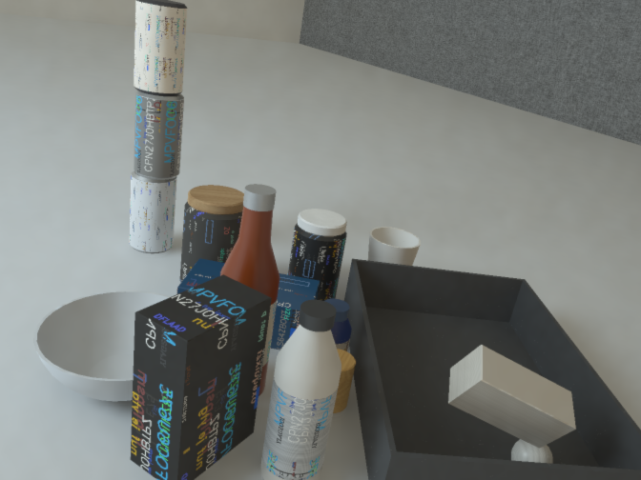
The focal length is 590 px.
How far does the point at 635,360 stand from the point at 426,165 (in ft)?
3.12

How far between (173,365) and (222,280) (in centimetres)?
10.3

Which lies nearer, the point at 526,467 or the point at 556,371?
the point at 526,467

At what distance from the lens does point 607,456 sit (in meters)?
0.60

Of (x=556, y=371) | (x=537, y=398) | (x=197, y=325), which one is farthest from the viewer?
(x=556, y=371)

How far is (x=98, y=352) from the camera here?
0.66 meters

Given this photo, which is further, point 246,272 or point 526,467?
point 246,272

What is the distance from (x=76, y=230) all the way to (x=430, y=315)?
573mm

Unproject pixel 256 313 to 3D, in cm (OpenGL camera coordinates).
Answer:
(-5.6, -6.5, -51.6)

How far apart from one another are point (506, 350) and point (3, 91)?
157.6 cm

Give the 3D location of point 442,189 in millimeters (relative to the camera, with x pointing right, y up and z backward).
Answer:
(311, 131, -1487)

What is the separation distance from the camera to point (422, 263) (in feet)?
3.40

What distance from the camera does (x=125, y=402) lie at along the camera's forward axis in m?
0.60

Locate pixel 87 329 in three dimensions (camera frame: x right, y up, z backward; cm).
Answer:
(-26.0, -10.0, -66.6)

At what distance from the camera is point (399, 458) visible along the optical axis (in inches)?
19.00

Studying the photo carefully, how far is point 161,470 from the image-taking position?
51.2cm

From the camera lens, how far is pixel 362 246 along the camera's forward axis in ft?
3.50

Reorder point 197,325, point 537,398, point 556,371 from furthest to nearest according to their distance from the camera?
1. point 556,371
2. point 537,398
3. point 197,325

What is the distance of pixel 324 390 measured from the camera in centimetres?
48.8

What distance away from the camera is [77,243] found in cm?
91.2

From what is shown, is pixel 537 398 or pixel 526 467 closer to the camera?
pixel 526 467

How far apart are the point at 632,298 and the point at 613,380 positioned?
319 millimetres

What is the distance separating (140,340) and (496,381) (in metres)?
0.31
